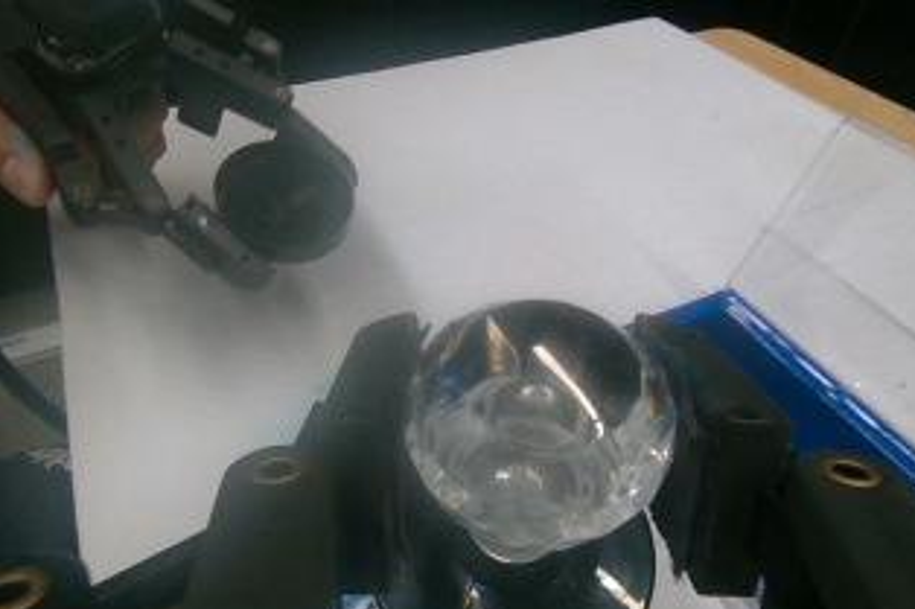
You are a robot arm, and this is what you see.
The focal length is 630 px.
I'm trying to figure out if the round stamp at pixel column 543, row 482 or the cap at pixel column 287, row 199 is closer to the camera. Which?

The round stamp.

Teleop here, how wide is the cap at pixel column 287, row 199 so I can set the jaws?

2.1 inches.

In the actual world, the cap at pixel column 287, row 199 is how far from the round stamp at pixel column 543, row 482?

7.8 inches.

